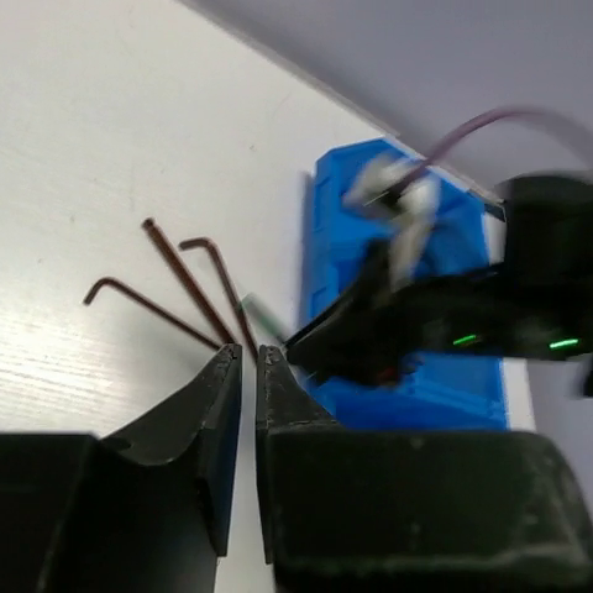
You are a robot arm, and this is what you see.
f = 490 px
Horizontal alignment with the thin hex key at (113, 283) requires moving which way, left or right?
left

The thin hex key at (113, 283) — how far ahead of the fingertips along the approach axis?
21.7 centimetres

